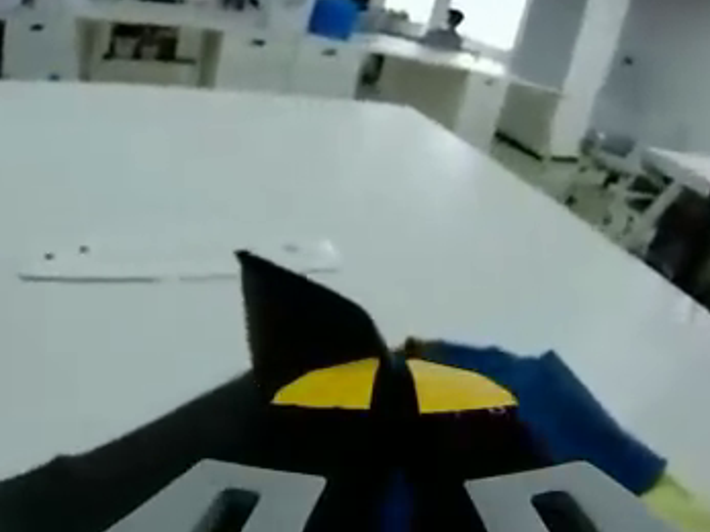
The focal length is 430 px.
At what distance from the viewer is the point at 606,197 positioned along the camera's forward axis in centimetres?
294.9

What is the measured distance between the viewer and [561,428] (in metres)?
0.268

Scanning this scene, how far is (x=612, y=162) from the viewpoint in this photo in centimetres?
261.0

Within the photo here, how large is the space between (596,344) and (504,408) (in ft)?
1.120

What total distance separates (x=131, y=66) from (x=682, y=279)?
15.500 ft

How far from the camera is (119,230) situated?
36.7 cm

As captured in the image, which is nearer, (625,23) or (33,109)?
(33,109)

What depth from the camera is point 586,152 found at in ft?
9.538

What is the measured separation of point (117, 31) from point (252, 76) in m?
2.864

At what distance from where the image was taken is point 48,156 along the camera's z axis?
437mm

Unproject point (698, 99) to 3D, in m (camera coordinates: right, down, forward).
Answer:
(3.308, -1.438, 2.980)

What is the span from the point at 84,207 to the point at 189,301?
175 mm

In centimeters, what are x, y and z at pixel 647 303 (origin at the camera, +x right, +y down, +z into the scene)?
(34.9, 6.2, 44.1)

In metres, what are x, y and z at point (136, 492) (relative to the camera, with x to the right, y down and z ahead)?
(-0.115, 0.124, 0.185)

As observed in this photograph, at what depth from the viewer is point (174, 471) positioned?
20.3 cm

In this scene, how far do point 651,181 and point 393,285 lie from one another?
2236mm

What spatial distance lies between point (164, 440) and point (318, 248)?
24.6cm

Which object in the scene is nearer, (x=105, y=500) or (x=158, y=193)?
(x=105, y=500)

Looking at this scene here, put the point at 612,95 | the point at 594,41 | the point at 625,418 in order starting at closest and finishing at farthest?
1. the point at 625,418
2. the point at 594,41
3. the point at 612,95

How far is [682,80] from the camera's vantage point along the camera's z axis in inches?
121.19

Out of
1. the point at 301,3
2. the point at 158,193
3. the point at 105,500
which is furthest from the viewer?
the point at 301,3

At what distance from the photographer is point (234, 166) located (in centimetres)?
53.3
